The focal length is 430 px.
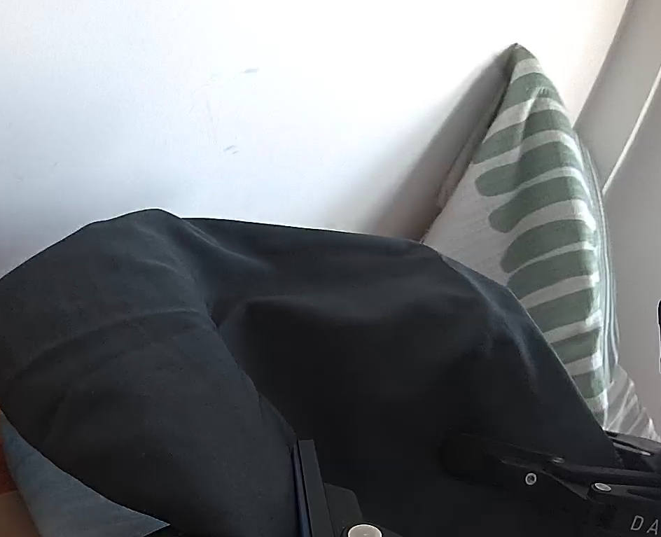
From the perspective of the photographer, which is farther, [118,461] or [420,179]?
[420,179]

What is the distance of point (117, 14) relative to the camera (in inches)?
6.52

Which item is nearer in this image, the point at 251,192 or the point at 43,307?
the point at 43,307

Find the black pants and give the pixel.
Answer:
(224, 353)

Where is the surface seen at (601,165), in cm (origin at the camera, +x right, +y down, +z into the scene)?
(63.1, -26.2, 84.2)

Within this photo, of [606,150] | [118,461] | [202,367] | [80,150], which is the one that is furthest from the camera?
[606,150]

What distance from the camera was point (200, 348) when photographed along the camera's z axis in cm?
10.6

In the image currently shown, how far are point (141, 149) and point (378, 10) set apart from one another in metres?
0.20

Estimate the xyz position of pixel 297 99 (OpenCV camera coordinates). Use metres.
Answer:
(-0.020, -0.120, 0.289)

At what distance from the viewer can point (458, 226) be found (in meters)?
0.47

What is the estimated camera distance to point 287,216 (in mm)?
356

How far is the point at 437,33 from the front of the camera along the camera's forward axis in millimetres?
350

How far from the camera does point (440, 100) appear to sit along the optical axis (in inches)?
16.43

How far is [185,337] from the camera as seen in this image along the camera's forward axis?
105mm

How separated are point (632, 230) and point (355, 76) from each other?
1.16m

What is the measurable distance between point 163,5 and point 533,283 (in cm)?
45.4

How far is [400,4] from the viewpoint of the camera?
0.30 m

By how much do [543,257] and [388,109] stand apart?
24.9cm

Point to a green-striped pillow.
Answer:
(539, 227)
